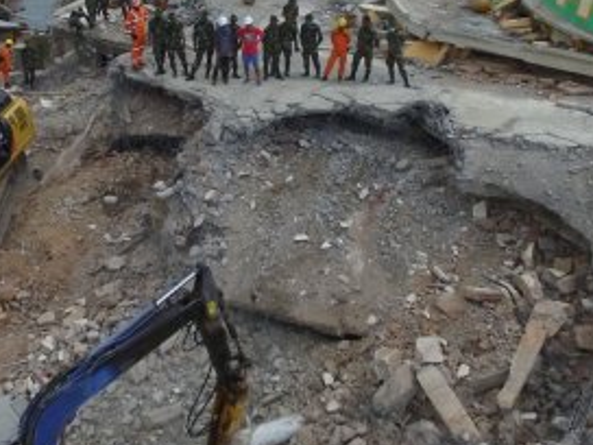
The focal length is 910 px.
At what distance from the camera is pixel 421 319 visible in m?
10.6

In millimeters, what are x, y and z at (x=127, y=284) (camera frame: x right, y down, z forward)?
(-2260, 828, 12030)

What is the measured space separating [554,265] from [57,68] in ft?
39.4

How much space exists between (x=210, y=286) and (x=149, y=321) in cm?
62

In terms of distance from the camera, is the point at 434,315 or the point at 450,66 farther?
the point at 450,66

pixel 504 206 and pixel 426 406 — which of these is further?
pixel 504 206

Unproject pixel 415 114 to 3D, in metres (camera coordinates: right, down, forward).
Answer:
(1.71, -1.58, 13.36)

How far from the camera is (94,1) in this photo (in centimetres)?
1862

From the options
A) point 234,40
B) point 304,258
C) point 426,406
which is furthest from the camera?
point 234,40

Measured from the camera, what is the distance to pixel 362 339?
411 inches

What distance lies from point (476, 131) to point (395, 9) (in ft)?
20.1

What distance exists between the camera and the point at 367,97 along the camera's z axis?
45.4 feet

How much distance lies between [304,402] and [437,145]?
15.9 feet

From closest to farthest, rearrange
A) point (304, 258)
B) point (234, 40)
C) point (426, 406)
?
point (426, 406) → point (304, 258) → point (234, 40)

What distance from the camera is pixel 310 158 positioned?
1324 cm

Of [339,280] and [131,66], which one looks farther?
[131,66]

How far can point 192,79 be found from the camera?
14.8 m

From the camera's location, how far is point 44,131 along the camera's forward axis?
15810 mm

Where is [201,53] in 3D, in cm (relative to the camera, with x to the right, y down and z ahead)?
(-155, -276, 1467)

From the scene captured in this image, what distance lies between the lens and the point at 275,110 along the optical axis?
44.3 ft

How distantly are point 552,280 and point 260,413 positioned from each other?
3818 millimetres

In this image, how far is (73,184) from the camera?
14125 mm

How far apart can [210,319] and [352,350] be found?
2.73 m
